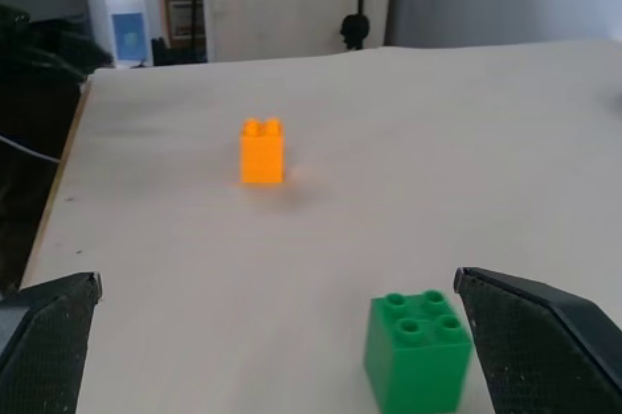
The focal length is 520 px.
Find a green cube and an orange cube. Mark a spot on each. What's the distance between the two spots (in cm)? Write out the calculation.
Green cube: at (417, 353), depth ≈ 19.8 cm
Orange cube: at (262, 150), depth ≈ 38.0 cm
Offset across the image ≈ 12.4 cm
Depth offset = 38.0 - 19.8 = 18.2 cm
Straight-line distance = sqrt(offset across the image^2 + depth offset^2) = sqrt(12.4^2 + 18.2^2) = 22.0 cm
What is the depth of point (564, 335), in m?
0.071
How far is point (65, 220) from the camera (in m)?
0.356
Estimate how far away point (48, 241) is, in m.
0.333
